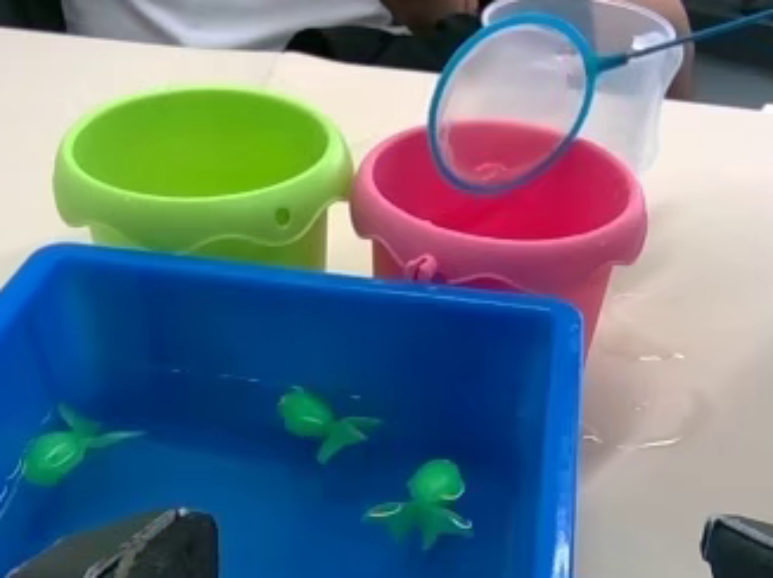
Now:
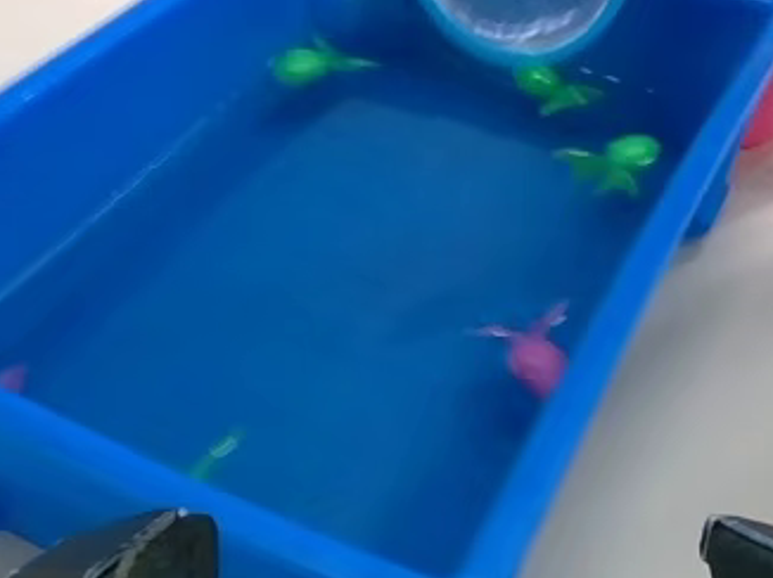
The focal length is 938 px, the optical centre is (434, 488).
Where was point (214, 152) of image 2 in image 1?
out of view
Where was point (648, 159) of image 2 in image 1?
[458, 490]
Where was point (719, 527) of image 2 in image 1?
on the gripper
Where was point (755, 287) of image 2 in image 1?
out of view
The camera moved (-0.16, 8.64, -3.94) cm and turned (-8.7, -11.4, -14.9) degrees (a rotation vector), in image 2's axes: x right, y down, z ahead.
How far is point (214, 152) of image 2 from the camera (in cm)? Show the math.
In image 1: out of view, so can't triangulate
Depth by eye ≈ 34.7 cm
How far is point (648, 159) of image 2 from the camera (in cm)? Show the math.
In image 1: (458, 490)
Lens distortion: small
With the camera's turn undone = (458, 490) rotated by (8.7, 11.4, 14.9) degrees = (665, 377)
Disparity in y = 377 - 159 = 218 px
Pixels from centre = 377 - 488 = -111 px
Depth = (focal length · move down - pixels from centre · move ahead) / disparity = (938 · 8.64 - (-111) · (-3.94)) / 218 = (8104.32 - 437.34) / 218 = 7666.98 / 218 = 35.2 cm
